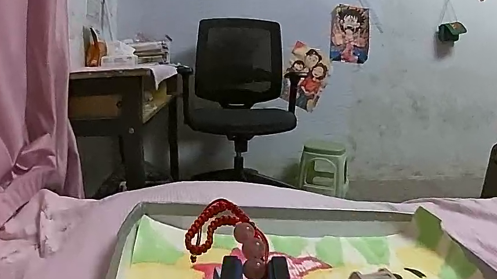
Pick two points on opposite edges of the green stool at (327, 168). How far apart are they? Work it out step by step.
True size ~ 25.9 cm
Opposite edges: (300, 164), (346, 171)
Size in pixels = sqrt((346 - 300)**2 + (171 - 164)**2) = 47 px
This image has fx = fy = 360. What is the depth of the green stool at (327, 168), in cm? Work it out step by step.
Depth = focal length * true size / size in pixels = 360 * 25.9 / 47 = 198.4 cm
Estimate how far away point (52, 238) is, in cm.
54.6
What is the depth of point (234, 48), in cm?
176.7
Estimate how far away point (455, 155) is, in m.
2.299
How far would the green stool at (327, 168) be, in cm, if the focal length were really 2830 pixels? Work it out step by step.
Depth = focal length * true size / size in pixels = 2830 * 25.9 / 47 = 1559.5 cm
